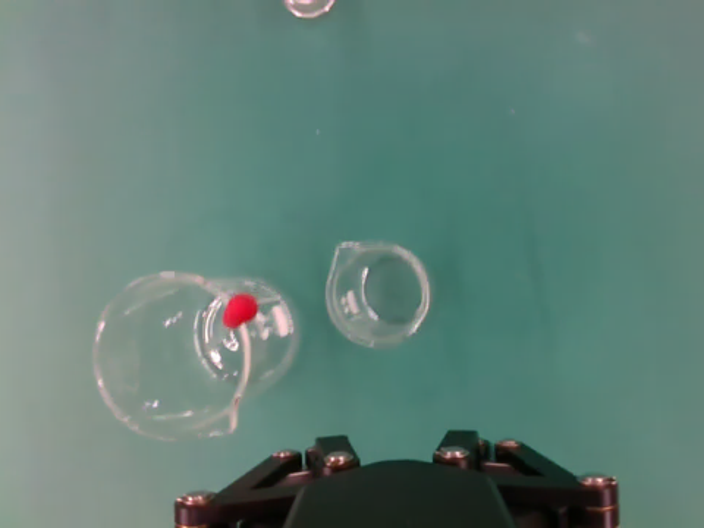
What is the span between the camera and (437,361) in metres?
0.435

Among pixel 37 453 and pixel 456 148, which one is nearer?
pixel 456 148

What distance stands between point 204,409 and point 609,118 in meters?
0.333

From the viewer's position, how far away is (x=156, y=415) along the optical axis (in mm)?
475

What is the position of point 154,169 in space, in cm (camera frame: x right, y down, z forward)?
(-13.6, -6.6, 47.5)

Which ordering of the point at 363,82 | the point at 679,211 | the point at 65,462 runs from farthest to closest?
the point at 65,462 > the point at 363,82 > the point at 679,211

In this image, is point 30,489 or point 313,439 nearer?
point 313,439

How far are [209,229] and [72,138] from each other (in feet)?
0.391

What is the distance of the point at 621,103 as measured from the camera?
0.409m

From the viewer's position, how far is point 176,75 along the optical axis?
0.471 meters

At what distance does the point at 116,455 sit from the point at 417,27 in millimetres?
361

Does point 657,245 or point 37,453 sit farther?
point 37,453

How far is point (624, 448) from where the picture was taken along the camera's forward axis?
0.411 metres

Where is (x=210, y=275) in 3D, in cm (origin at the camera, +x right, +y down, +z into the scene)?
(-9.7, 0.8, 46.7)

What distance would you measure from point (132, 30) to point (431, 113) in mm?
218

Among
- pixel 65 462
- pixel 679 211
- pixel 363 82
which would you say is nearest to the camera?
pixel 679 211

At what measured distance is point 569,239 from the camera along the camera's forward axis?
16.39 inches

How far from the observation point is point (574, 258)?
0.416 m

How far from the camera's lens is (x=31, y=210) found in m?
0.494

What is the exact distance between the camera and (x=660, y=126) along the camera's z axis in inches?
15.91

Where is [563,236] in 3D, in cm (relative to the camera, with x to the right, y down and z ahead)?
(13.6, -1.8, 41.7)

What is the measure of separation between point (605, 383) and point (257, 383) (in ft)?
0.756

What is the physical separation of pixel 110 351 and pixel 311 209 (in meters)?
0.175
